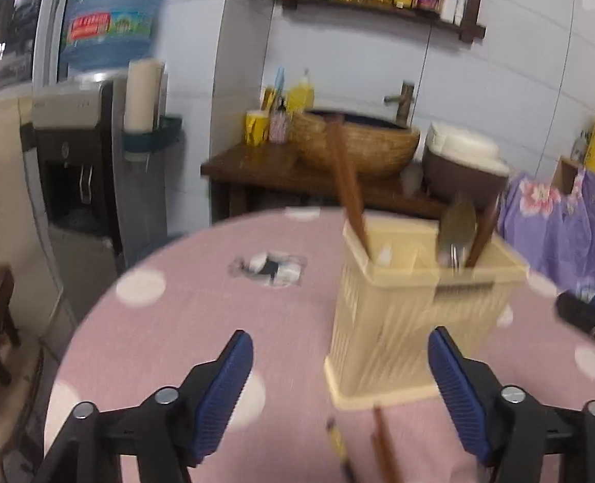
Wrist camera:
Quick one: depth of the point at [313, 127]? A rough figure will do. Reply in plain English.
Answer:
The point at [313, 127] appears at a camera distance of 78 cm.
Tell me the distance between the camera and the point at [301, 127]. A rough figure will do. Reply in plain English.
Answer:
The distance between the lens and the point at [301, 127] is 81 cm.
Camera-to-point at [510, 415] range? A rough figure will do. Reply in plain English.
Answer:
The camera is separated from the point at [510, 415] by 6 cm.
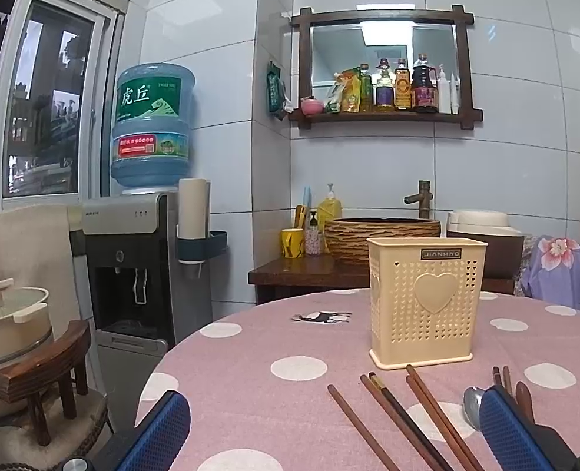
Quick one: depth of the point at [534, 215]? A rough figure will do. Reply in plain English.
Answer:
The point at [534, 215] appears at a camera distance of 122 cm.
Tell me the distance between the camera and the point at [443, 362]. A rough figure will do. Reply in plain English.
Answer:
The distance between the lens and the point at [443, 362] is 40 cm.
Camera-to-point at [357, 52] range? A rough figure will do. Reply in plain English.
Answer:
The camera is separated from the point at [357, 52] by 140 cm.
